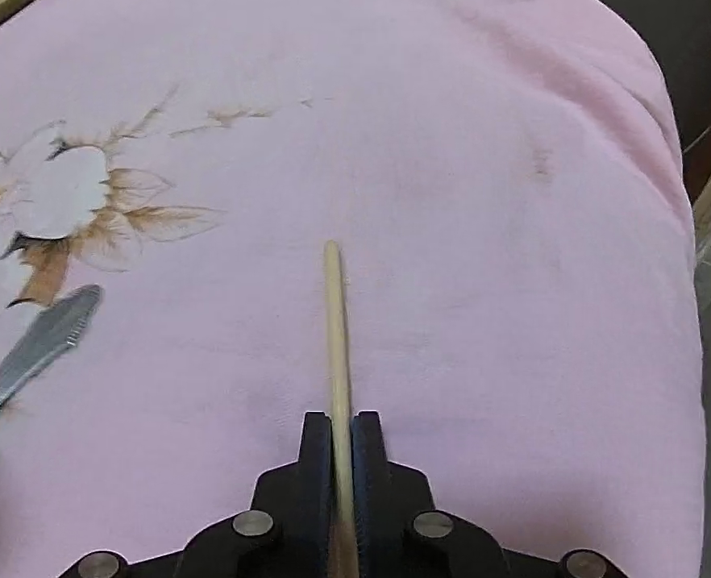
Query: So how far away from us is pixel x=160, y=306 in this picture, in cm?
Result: 15.0
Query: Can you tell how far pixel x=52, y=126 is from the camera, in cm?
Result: 20.4
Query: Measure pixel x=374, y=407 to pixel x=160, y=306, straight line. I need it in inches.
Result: 2.9
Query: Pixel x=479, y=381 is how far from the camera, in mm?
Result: 135
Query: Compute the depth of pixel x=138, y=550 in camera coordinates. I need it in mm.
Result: 106
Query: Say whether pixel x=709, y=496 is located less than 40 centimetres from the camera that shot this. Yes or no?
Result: no
